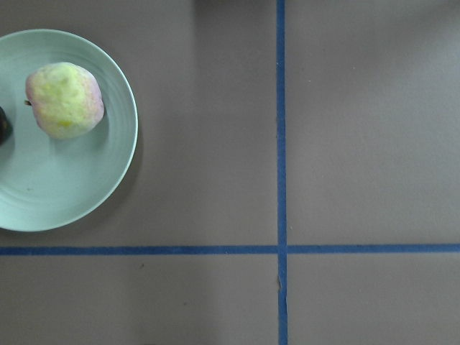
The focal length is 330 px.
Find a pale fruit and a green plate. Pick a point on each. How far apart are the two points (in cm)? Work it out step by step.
Pale fruit: pixel (62, 91), depth ≈ 32.4 cm
Green plate: pixel (54, 180), depth ≈ 38.3 cm
Difference across the image ≈ 9.6 cm
Depth difference = 38.3 − 32.4 = 5.9 cm
Total distance = √(difference across the image² + depth difference²) = √(9.6² + 5.9²) = 11.3 cm
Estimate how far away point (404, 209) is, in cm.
38.5
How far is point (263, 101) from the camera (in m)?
0.397
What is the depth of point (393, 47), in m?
0.403
